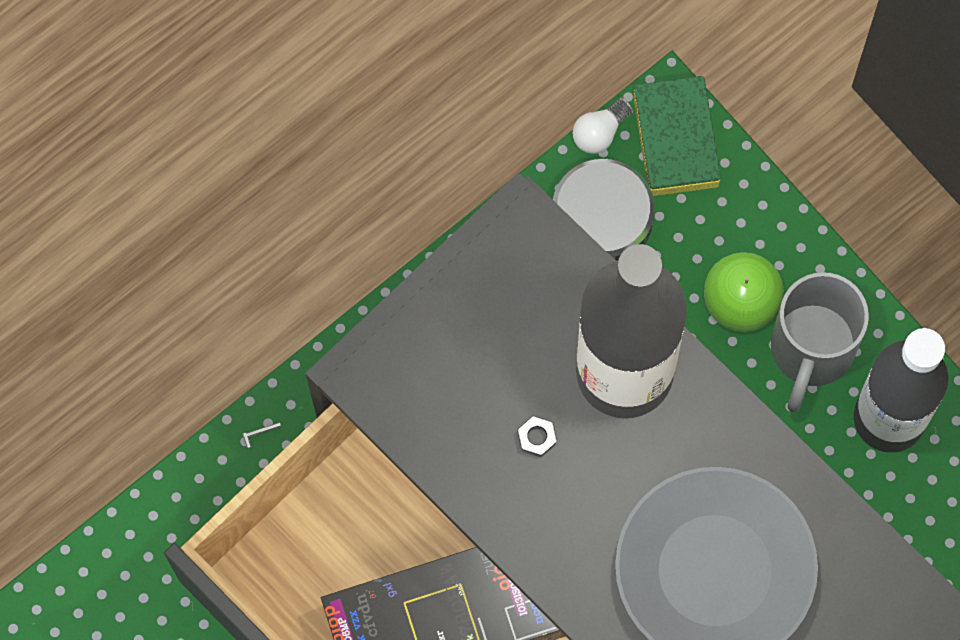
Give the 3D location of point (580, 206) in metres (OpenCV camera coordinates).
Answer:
(0.083, -0.094, 2.671)

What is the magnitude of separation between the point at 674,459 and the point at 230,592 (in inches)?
14.13

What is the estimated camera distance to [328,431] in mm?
2567

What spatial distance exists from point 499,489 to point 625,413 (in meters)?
0.113

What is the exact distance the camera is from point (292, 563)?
261.4 centimetres

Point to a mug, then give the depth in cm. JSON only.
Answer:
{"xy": [818, 331], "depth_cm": 267.4}

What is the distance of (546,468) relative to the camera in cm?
248.6

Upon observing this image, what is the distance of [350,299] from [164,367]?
208mm

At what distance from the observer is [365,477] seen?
263.2 cm

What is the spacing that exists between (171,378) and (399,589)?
87.9 centimetres

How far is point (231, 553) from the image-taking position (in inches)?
103.03

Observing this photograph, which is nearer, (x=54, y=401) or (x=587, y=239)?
(x=587, y=239)

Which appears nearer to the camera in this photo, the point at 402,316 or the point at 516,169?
the point at 402,316

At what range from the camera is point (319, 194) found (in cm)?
344.2

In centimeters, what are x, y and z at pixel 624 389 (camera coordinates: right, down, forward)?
(10.7, 5.2, 240.4)

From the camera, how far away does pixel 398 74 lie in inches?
136.84

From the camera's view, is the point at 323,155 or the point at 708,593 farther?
the point at 323,155

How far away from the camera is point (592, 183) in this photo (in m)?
2.676

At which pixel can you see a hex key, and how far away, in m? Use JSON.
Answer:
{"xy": [257, 432], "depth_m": 2.657}
